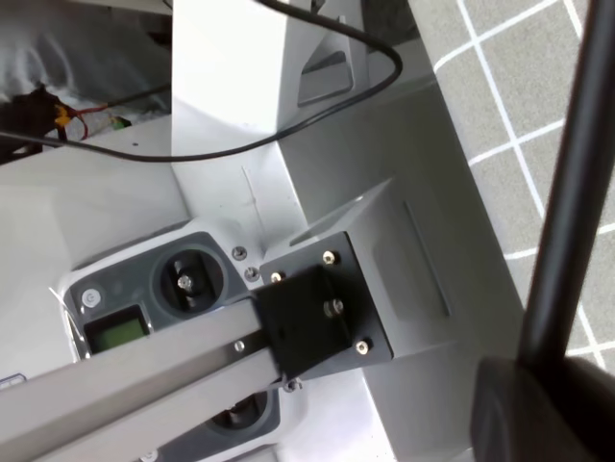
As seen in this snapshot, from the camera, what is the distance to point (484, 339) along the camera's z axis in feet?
1.777

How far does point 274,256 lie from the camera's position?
0.364 metres

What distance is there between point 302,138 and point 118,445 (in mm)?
322

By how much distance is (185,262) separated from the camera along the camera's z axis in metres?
0.440

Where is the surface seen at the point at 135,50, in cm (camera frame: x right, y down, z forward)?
(-30.8, -37.8, 112.7)

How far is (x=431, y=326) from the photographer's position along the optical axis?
1.459 ft

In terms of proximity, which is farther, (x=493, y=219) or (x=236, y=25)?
(x=236, y=25)

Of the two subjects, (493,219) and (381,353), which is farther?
(381,353)

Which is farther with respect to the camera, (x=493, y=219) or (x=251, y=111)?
(x=251, y=111)

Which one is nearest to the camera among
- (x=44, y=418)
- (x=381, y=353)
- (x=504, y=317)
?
(x=44, y=418)

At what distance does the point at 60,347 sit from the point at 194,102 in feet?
0.756

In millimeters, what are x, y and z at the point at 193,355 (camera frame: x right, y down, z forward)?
(-44, 46, 249)

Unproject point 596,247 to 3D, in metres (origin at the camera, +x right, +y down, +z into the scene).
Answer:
(0.131, 0.000, 0.258)

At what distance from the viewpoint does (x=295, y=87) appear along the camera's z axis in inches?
17.32

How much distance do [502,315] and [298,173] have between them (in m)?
0.244

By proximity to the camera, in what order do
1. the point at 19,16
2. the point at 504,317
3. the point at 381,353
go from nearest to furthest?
1. the point at 381,353
2. the point at 504,317
3. the point at 19,16

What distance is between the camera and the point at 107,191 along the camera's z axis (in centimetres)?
51.4

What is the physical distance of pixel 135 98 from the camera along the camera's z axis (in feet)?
3.462

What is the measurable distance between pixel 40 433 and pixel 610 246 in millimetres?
237

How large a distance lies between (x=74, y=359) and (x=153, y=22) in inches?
36.25

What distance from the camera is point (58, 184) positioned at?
1.657 feet

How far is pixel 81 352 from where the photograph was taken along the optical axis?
444 mm

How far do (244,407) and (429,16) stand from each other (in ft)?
0.989
